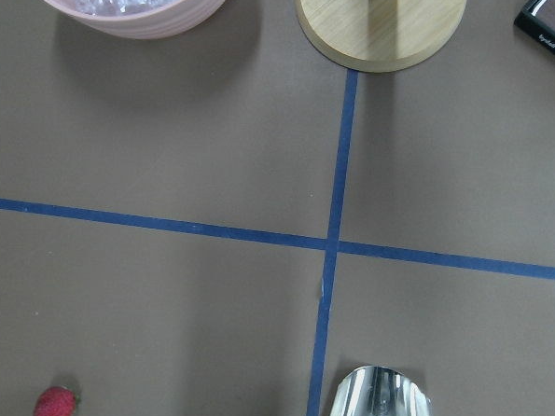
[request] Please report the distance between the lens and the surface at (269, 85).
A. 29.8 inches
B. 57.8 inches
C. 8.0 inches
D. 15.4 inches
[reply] D
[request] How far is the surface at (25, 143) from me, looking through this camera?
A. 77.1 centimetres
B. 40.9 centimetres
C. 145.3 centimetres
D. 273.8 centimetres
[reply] B
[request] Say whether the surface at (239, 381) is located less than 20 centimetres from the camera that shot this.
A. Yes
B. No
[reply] B
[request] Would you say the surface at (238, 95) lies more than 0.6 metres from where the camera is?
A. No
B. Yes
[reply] A
